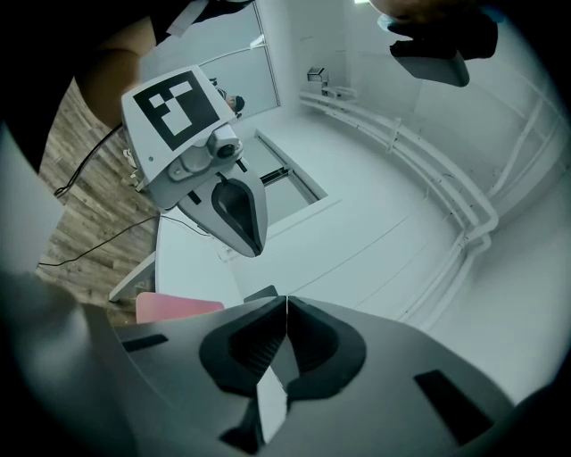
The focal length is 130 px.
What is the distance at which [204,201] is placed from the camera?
4.43 inches

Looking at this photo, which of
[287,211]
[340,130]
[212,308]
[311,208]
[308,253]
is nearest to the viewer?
[212,308]

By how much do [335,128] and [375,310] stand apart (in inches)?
96.46

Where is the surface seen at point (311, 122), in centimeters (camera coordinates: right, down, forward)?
(43.3, -187.3, 199.3)

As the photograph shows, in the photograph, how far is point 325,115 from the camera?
6.891 feet

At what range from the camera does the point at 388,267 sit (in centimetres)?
85.7

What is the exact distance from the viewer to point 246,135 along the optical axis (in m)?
2.243

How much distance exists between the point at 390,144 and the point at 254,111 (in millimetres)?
2284

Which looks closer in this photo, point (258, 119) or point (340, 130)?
point (340, 130)

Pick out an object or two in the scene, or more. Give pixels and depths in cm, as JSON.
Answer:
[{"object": "white table", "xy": [193, 253], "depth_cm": 63.1}]

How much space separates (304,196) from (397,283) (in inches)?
47.61

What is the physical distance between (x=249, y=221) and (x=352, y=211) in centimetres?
115.4

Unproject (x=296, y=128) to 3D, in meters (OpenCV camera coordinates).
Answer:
(0.159, -1.707, 1.964)

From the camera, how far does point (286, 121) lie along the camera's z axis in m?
2.149

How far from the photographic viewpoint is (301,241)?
1.070 metres

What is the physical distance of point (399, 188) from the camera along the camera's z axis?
113.5 cm

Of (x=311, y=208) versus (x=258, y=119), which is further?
(x=258, y=119)

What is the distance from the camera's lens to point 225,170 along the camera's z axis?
0.120m
